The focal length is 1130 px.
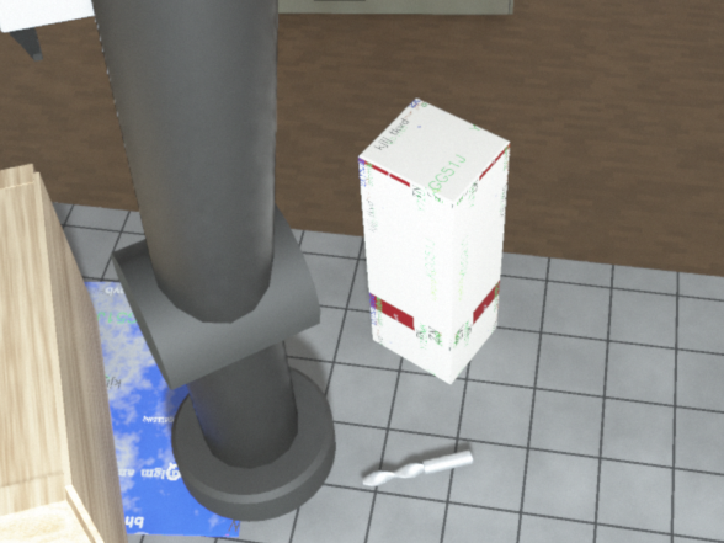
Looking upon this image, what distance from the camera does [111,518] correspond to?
2.324ft

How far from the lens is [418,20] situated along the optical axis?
243.0 cm

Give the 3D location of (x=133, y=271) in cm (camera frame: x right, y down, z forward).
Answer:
(-12.2, 0.0, 60.1)

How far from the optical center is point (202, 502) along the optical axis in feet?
2.487

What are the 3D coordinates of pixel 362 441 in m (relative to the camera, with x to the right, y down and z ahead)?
(0.000, 0.120, 0.795)

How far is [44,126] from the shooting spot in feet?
7.506

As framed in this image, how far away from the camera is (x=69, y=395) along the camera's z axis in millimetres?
661

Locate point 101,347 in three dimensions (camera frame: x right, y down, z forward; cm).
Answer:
(-19.7, 5.8, 85.3)

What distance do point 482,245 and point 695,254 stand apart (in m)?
1.363

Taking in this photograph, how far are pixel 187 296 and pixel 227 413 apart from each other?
0.454ft

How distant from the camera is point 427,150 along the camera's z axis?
690 mm

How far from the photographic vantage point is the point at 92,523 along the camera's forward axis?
63.9 centimetres

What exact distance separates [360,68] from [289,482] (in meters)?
1.703

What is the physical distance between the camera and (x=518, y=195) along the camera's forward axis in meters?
2.107

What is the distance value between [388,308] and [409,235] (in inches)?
3.80

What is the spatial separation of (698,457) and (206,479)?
336mm

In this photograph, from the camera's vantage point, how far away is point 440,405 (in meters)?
0.810

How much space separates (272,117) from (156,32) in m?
0.100
